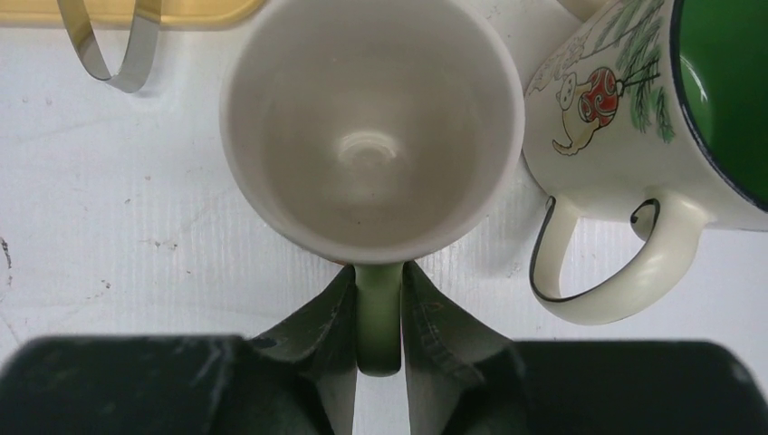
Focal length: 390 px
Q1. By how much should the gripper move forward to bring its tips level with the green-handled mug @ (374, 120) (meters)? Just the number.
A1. 0.047

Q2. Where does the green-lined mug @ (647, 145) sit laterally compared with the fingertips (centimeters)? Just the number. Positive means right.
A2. 8.0

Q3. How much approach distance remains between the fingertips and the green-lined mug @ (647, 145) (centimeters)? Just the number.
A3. 1.1

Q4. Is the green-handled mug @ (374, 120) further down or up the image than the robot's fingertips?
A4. Up

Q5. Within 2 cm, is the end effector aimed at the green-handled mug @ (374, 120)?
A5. No

